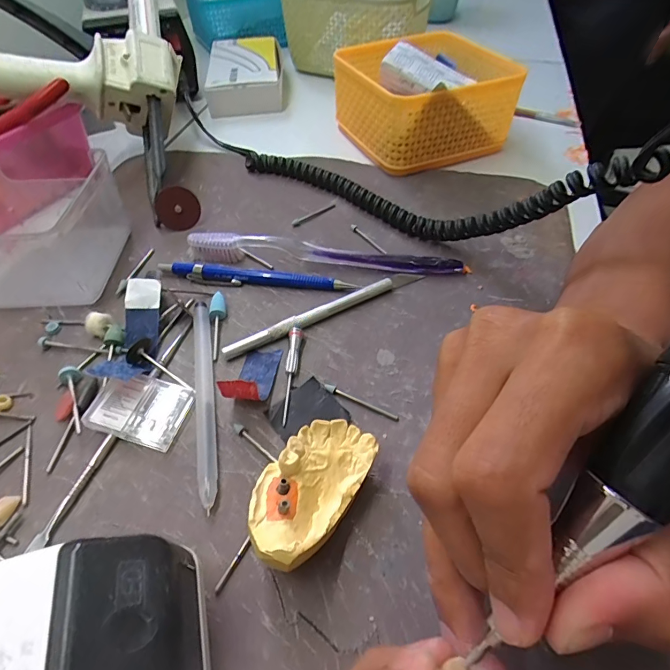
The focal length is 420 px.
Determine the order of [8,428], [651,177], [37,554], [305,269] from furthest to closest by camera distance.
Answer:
[305,269] > [8,428] > [651,177] > [37,554]

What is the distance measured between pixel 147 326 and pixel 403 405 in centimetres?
15.7

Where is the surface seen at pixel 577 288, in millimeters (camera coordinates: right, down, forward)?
(129, -25, 220)

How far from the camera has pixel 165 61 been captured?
343 millimetres

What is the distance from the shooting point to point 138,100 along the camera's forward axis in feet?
1.104

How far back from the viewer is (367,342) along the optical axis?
249 millimetres

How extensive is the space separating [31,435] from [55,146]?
10.49 inches

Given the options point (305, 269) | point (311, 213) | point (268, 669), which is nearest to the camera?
point (268, 669)

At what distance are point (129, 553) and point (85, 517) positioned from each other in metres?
0.084

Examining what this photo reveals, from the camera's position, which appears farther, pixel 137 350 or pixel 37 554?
pixel 137 350

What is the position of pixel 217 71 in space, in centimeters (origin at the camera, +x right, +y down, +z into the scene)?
(-12.8, -28.8, 45.5)

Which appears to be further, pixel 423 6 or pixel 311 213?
pixel 423 6

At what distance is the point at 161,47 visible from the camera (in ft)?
1.127

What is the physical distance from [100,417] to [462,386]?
18.1cm

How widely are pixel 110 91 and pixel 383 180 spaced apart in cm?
22.8

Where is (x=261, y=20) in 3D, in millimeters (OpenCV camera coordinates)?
(-96, -412, 546)

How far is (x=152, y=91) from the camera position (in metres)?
0.334

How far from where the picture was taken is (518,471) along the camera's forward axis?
0.300 ft

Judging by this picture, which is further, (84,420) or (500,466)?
(84,420)

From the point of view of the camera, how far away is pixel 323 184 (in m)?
0.346

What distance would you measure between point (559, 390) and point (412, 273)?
19.2 centimetres

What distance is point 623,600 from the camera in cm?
9.5

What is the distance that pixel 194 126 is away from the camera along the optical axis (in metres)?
0.428
